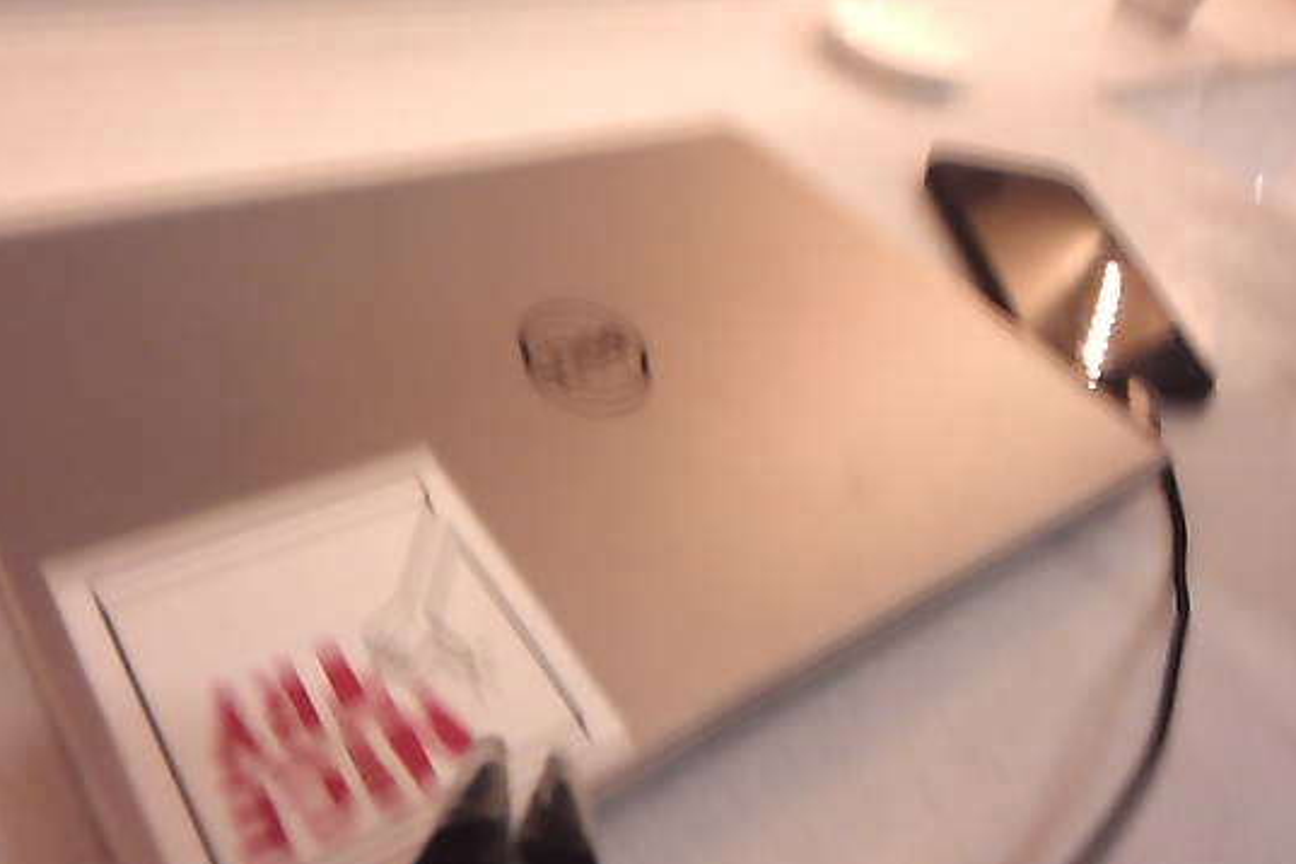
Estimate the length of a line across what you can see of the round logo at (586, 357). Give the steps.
Actual span: about 3.9 cm
Edges: (522, 357), (645, 357)
Span in pixels = 645 - 522 = 123 px
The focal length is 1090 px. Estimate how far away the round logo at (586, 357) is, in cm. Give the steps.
Distance = focal length * actual span / span in pixels = 1090 * 3.9 / 123 = 34.6 cm
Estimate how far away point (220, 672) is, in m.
0.224
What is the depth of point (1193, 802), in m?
0.280
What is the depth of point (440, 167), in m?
0.399
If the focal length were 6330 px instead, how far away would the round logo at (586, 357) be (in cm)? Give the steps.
Distance = focal length * actual span / span in pixels = 6330 * 3.9 / 123 = 200.7 cm
